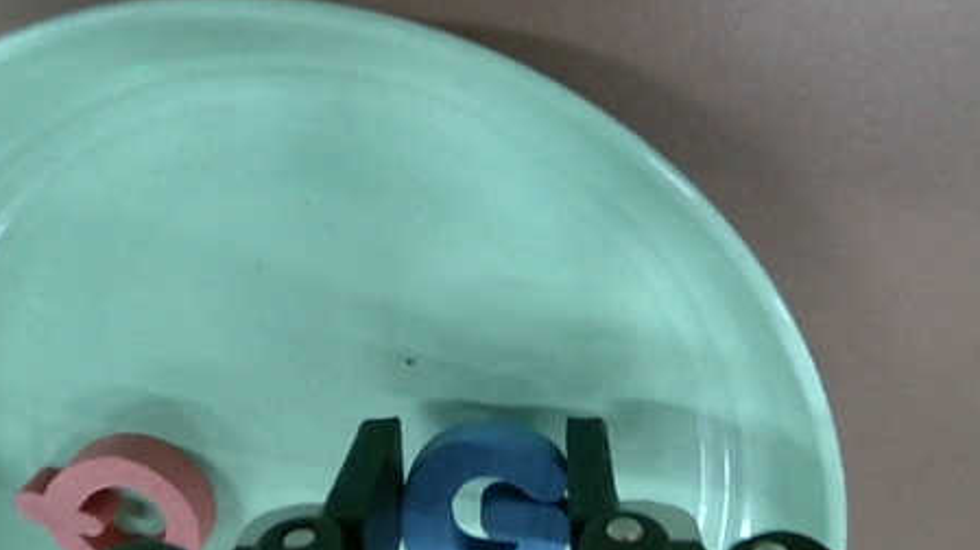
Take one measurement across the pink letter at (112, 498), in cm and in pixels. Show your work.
Real span ~ 4.0 cm
Edges: (18, 506), (212, 491)
Apparent span = sqrt((212 - 18)**2 + (506 - 491)**2) = 195 px
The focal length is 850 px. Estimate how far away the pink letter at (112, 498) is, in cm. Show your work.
Distance = focal length * real span / apparent span = 850 * 4.0 / 195 = 17.4 cm
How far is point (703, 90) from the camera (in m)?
0.148
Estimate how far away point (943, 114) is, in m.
0.147
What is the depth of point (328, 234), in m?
0.154
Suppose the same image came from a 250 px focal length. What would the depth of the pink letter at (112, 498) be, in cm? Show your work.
Distance = focal length * real span / apparent span = 250 * 4.0 / 195 = 5.1 cm
